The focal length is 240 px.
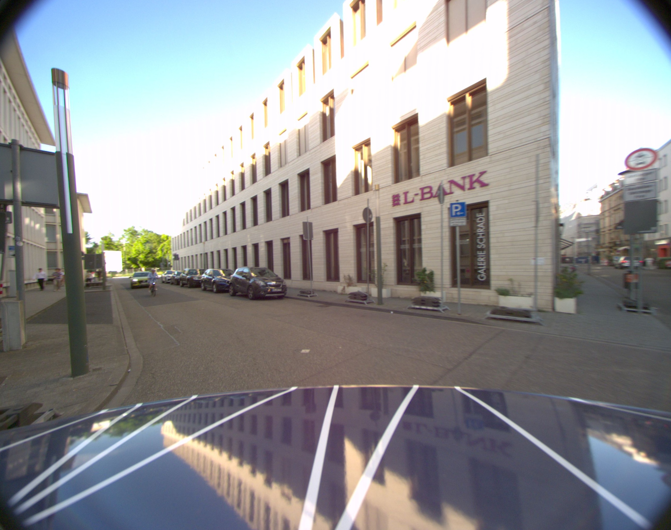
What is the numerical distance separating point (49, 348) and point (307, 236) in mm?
8839

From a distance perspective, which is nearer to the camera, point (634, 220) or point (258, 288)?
point (258, 288)

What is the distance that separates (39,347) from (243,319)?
14.3ft

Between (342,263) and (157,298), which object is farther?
(157,298)

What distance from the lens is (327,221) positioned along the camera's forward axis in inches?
534

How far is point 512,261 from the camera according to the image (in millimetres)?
7353

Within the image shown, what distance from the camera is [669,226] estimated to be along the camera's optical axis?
32.1 meters

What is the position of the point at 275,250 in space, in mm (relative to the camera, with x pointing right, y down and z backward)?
(-4626, -1295, -17901)

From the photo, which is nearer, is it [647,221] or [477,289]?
[477,289]

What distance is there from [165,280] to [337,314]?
94.2ft

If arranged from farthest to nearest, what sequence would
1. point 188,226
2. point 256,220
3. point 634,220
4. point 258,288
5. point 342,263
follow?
point 634,220, point 188,226, point 256,220, point 342,263, point 258,288

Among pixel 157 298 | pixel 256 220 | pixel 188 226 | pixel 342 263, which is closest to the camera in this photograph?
pixel 342 263

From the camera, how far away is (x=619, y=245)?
46.0 meters

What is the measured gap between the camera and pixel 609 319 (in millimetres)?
6616

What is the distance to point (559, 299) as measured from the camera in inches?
262

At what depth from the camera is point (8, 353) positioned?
4.57 m

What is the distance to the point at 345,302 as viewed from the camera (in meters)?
10.3

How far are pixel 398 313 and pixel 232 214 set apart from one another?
22.0 meters

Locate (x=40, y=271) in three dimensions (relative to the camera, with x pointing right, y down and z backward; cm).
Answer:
(-2766, 37, -2202)

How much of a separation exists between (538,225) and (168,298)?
17.3 m

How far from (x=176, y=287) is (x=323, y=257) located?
56.3ft

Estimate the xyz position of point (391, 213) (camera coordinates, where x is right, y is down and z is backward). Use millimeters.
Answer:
(2428, -2417, -10459)

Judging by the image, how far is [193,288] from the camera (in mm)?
20166
